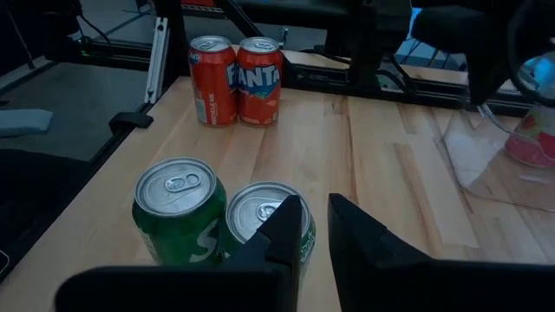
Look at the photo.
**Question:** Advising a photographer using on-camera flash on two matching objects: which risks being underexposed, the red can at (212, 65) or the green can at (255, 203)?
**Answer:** The red can

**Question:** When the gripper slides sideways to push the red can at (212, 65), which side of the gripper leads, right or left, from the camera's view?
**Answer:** Left

